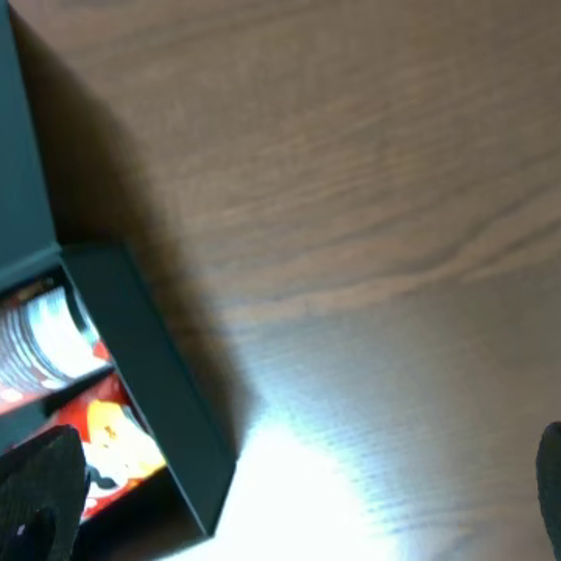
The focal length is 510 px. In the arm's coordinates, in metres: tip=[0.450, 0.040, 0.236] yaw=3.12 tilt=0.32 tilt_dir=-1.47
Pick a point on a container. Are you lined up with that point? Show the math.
Container: at (147, 388)
Spot straight below the gripper: (320, 288)
Offset right in the picture ~ -0.098 m
Offset up in the picture ~ -0.051 m
Picture right, in the arm's axes = (cos(yaw), sin(yaw)) = (cos(3.12), sin(3.12)) = (-1.000, 0.022)
Picture up, in the arm's axes = (-sin(yaw), cos(yaw)) = (-0.022, -1.000)
Move = offset right * picture right + offset up * picture up = -0.098 * (-1.000, 0.022) + (-0.051) * (-0.022, -1.000) = (0.099, 0.049) m
Target = tip + move = (0.450, 0.040) + (0.099, 0.049) = (0.549, 0.089) m
Distance to move = sqrt(0.099**2 + 0.049**2) = 0.110 m
Lined up (within 0.02 m)? 0.110 >= 0.02, so no
